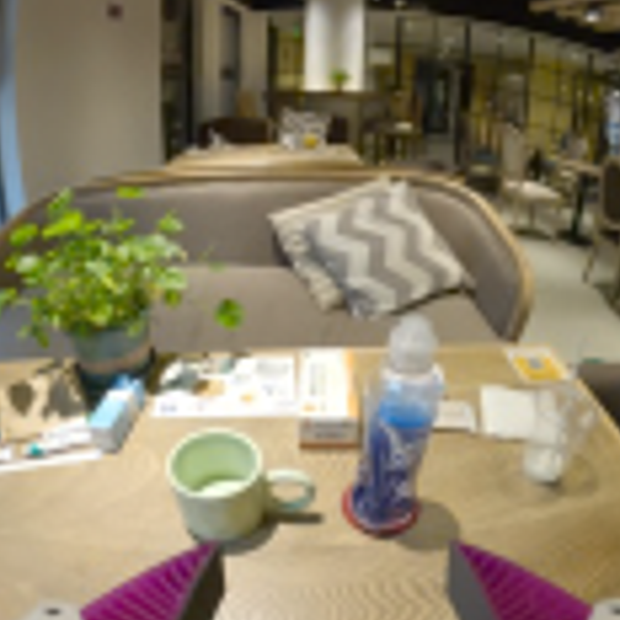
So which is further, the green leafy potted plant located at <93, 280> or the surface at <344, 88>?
the surface at <344, 88>
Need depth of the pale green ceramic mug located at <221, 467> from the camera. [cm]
51.6 centimetres
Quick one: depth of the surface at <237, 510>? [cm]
43.4 centimetres
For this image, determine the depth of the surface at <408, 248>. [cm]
142.2 centimetres
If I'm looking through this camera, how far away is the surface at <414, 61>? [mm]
5582 millimetres
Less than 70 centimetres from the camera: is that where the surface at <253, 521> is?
yes
